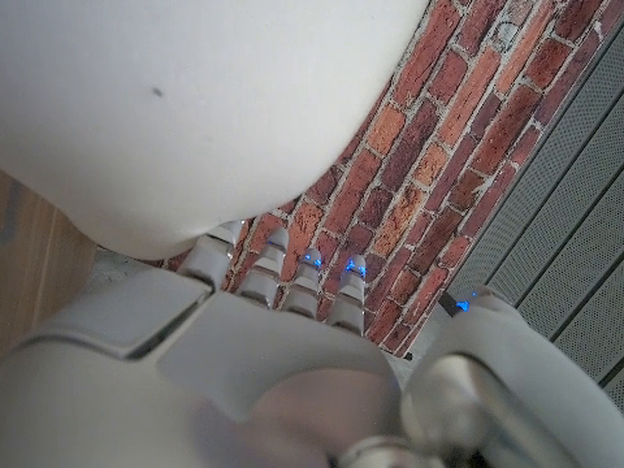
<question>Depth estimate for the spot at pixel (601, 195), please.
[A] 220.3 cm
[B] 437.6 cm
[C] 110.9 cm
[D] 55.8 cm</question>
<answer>C</answer>
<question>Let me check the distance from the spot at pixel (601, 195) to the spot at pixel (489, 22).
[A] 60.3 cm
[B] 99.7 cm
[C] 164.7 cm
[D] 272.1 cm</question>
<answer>B</answer>
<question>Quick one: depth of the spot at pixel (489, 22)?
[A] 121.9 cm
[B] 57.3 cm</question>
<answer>B</answer>
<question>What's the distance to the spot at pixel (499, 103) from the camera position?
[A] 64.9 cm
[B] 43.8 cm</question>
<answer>A</answer>
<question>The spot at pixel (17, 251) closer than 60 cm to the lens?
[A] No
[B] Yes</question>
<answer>B</answer>
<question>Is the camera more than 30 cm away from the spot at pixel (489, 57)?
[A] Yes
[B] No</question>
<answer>A</answer>
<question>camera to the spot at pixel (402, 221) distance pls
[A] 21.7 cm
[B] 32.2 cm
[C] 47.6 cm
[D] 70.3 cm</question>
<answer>D</answer>
